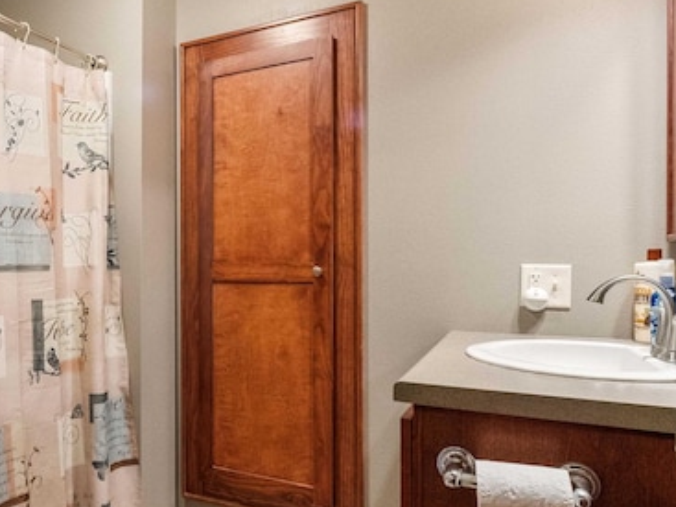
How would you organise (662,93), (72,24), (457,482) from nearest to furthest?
(457,482) < (662,93) < (72,24)

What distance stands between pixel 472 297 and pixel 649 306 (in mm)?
428

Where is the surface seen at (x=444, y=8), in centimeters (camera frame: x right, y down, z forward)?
(31, -76, 178)

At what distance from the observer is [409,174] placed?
1773 millimetres

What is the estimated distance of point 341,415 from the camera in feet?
5.76

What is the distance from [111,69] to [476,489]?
70.0 inches

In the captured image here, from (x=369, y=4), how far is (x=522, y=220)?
866mm

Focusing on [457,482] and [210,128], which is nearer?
[457,482]

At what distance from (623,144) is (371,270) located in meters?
0.76

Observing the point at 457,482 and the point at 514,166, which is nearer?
the point at 457,482

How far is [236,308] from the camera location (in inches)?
73.5

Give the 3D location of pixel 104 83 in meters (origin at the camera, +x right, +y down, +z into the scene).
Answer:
(-0.82, -0.60, 1.75)

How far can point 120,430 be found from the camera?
65.4 inches

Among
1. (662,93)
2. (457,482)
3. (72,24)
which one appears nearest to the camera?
(457,482)

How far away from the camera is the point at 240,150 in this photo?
188cm

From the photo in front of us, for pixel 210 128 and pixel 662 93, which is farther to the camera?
pixel 210 128

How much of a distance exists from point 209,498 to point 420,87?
163 centimetres

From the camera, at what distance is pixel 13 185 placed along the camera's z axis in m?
1.42

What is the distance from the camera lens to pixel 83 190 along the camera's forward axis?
1.64 meters

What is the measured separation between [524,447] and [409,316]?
836mm

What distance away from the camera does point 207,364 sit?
1.89m

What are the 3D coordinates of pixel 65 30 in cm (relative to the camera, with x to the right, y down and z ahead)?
(-106, -87, 192)

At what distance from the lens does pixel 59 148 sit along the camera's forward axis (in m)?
1.60
